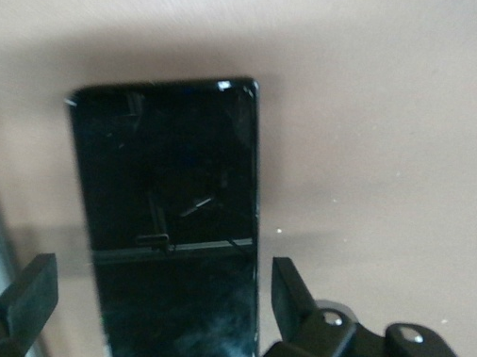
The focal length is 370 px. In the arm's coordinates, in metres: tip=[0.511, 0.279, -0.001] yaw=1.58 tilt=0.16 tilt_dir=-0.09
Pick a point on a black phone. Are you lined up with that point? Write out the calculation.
Black phone: at (167, 216)
Spot straight below the gripper: (168, 265)
Offset right in the picture ≈ 0.000 m
Offset up in the picture ≈ 0.030 m
Picture right, in the arm's axes = (cos(yaw), sin(yaw)) = (cos(1.58), sin(1.58)) = (-0.009, 1.000)
Picture up, in the arm's axes = (-sin(yaw), cos(yaw)) = (-1.000, -0.009)
Move = offset right · picture right + offset up · picture up = 0.000 · (-0.009, 1.000) + 0.030 · (-1.000, -0.009) = (-0.030, 0.000) m
Target = tip + move = (0.511, 0.279) + (-0.030, 0.000) = (0.481, 0.279) m
Distance to move = √((-0.030)² + 0.000²) = 0.030 m
Lined up (within 0.02 m)? 0.030 ≥ 0.02, so no
